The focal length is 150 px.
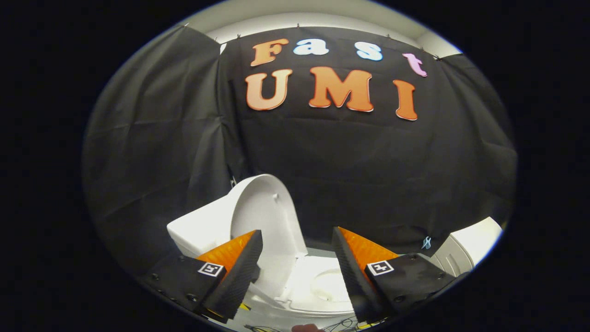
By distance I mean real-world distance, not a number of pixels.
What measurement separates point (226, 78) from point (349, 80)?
3.302 ft

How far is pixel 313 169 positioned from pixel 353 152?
0.314 meters

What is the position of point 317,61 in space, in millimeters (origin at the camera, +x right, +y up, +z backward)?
(130, 888, -782)

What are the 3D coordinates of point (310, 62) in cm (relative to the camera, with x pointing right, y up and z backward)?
(8.1, 87.8, -79.5)

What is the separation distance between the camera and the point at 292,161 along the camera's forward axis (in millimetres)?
1055

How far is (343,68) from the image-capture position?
76.5 centimetres

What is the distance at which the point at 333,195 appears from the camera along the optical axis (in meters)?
1.065

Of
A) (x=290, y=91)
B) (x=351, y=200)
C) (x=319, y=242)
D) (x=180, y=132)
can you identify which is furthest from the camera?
(x=319, y=242)

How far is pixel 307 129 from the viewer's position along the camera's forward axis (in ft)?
3.140

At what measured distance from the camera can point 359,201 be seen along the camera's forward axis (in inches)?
40.60

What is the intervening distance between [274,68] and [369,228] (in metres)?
1.678

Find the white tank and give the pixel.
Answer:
[198,228]

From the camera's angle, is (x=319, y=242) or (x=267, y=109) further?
(x=319, y=242)

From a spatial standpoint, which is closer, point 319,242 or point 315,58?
point 315,58

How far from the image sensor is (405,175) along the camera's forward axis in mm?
887

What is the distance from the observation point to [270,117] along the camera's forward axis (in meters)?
0.983

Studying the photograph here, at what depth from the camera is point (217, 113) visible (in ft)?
3.155

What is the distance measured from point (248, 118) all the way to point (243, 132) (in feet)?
0.427
